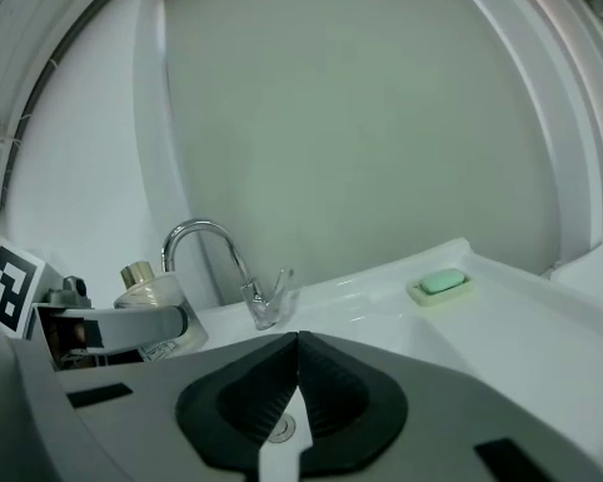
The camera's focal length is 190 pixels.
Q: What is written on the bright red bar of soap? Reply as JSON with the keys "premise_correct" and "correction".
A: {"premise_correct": false, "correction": "The bar of soap is pale green, not bright red."}
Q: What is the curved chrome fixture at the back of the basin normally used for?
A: Running water into the sink
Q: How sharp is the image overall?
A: The image is rather soft, with little fine detail visible.
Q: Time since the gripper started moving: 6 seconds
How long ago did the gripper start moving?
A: The gripper started moving 6 seconds ago.
Q: Which is more close to camera, the bottle near x=153, y=293 or the spot at pixel x=242, y=90?
A: Pretty sure it's the bottle near x=153, y=293.
